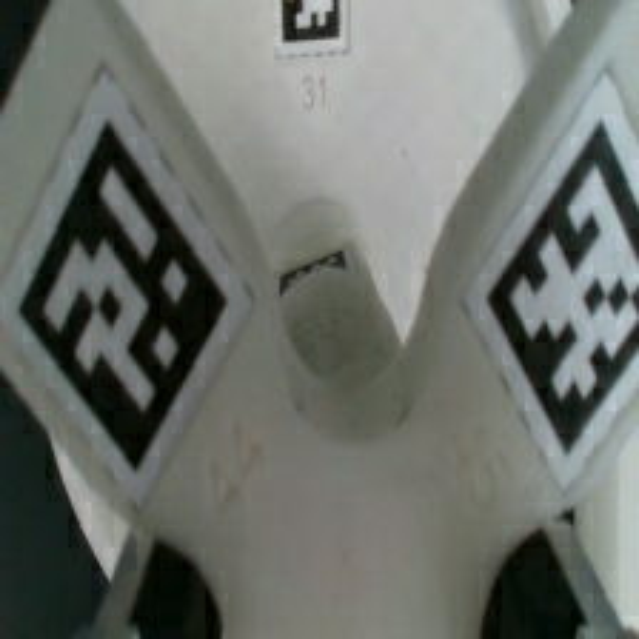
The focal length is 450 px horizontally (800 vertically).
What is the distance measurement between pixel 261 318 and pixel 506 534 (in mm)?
42

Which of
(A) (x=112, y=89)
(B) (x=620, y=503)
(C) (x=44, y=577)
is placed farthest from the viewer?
(C) (x=44, y=577)

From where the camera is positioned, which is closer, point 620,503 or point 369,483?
point 369,483

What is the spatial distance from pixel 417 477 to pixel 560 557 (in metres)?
0.023

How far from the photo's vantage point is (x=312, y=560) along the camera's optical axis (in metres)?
0.070

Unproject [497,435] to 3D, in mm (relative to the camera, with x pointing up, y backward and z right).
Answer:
(-10, -66, 25)

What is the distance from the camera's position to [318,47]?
159mm

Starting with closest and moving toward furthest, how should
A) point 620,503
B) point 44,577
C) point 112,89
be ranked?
point 112,89, point 620,503, point 44,577

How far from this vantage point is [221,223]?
58 millimetres

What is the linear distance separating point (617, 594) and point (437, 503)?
156 mm

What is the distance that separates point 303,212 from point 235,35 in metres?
0.042

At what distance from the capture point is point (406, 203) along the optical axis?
17.1 cm

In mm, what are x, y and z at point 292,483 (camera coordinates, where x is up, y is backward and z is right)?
(-14, -67, -5)

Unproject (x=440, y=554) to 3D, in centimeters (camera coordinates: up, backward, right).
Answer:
(-2.1, -7.1, 1.8)

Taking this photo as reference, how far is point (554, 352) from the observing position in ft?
0.205

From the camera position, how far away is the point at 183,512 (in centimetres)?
6.7

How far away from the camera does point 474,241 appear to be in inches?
2.37

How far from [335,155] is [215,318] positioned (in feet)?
0.371

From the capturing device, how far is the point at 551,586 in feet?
0.219

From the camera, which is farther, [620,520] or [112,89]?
[620,520]

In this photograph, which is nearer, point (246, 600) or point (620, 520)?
point (246, 600)

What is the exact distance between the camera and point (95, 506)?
175mm
